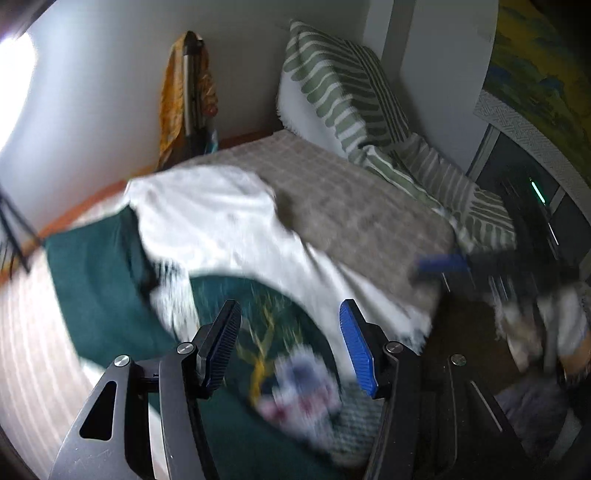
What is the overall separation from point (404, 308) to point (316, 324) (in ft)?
0.39

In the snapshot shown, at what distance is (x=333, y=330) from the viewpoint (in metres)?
0.23

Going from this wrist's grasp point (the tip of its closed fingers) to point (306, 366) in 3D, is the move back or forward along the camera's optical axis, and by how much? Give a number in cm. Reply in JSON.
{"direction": "forward", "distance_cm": 6.9}

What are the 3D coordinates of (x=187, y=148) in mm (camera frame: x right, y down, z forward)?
(-237, -219, 444)

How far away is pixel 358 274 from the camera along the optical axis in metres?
0.29

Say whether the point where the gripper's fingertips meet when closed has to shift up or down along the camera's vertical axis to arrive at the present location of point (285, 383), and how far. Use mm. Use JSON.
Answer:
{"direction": "down", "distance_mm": 97}

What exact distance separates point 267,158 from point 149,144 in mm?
283

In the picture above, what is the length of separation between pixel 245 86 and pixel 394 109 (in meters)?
0.59

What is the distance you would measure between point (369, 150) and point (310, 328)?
476 millimetres

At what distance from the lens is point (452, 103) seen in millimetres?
768

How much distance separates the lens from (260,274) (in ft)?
0.89

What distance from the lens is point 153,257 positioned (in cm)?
26.1

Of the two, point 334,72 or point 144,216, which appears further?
point 334,72

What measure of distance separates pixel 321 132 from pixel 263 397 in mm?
614

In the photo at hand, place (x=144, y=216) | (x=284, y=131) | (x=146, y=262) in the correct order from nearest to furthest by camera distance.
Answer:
1. (x=146, y=262)
2. (x=144, y=216)
3. (x=284, y=131)

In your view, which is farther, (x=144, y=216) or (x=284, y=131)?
(x=284, y=131)

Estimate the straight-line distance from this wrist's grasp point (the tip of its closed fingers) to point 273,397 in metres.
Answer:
0.12

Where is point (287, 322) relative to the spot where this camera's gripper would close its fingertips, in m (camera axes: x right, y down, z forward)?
(-0.003, 0.048, 0.101)

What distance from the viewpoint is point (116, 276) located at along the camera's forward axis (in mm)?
227

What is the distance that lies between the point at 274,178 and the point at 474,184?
847 mm

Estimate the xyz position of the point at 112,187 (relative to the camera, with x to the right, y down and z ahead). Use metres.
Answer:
(-0.395, -0.127, 0.374)

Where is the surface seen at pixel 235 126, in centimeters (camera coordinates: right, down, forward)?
(-14.9, -31.8, 53.9)

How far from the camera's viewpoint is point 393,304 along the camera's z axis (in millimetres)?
258

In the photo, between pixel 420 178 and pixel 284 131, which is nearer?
pixel 284 131

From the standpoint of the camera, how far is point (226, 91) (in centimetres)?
45.6

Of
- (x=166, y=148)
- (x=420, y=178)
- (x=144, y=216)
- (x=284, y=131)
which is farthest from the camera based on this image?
(x=420, y=178)

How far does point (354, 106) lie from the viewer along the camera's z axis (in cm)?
50.8
